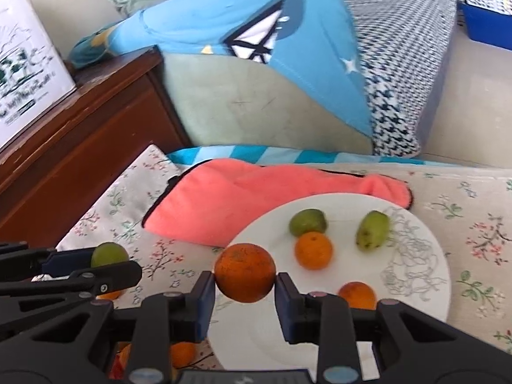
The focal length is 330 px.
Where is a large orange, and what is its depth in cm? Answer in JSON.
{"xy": [246, 271], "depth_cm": 13.6}
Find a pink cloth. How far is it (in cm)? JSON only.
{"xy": [221, 194], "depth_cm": 37.2}
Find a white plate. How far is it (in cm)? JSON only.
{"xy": [408, 268], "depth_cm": 24.4}
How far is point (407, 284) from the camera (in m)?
0.236
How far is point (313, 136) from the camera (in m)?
0.428
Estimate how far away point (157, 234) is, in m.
0.409
